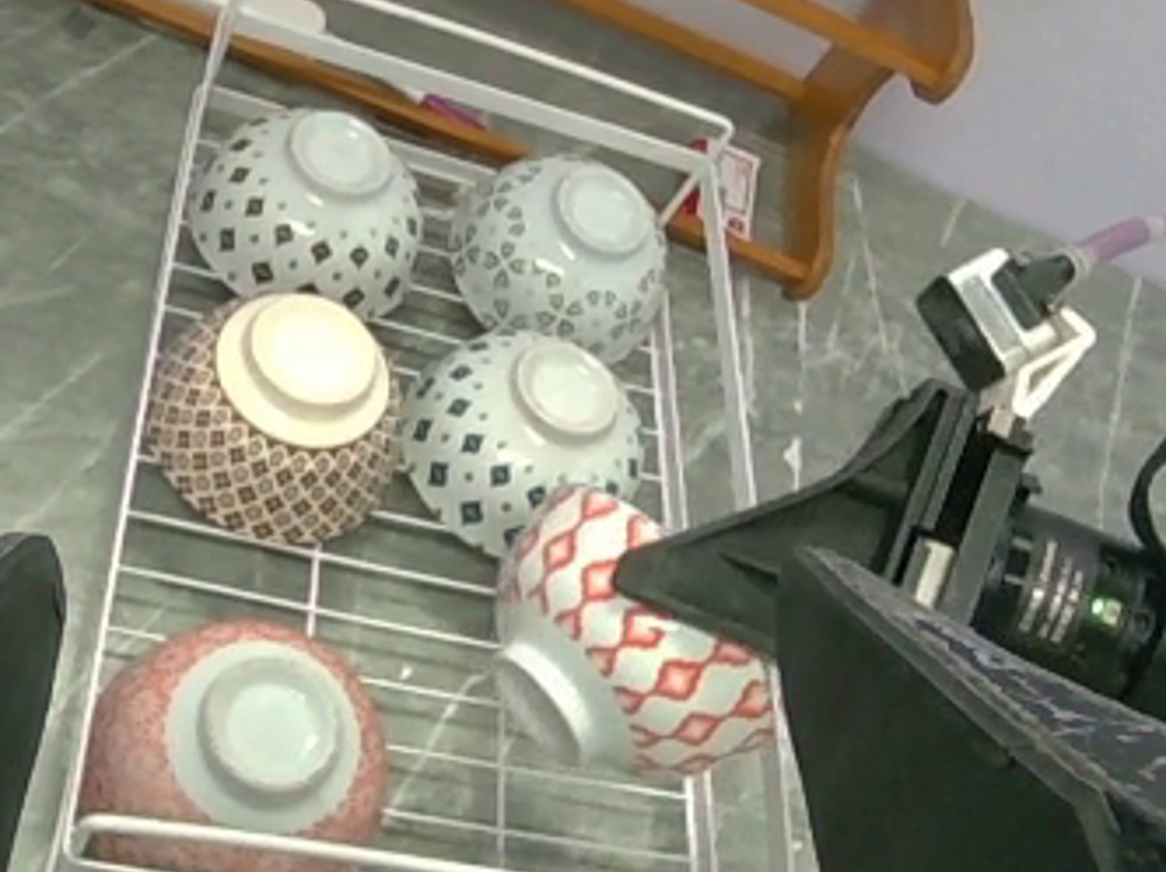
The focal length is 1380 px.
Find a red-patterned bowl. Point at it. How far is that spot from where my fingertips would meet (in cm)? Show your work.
Where the fingertips would meet: at (439, 571), depth ≈ 14.9 cm
Red-patterned bowl: at (614, 684), depth ≈ 44.7 cm
Ahead = object depth - fingertip depth = 44.7 - 14.9 = 29.8 cm
Right of the fingertips ≈ 5.9 cm
Down from the fingertips ≈ 7.5 cm
Straight-line distance = √(ahead² + right² + down²) = √(29.8² + 5.9² + 7.5²) = 31.3 cm
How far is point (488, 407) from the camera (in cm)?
58.5
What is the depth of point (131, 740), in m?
0.472
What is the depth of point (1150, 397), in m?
0.914
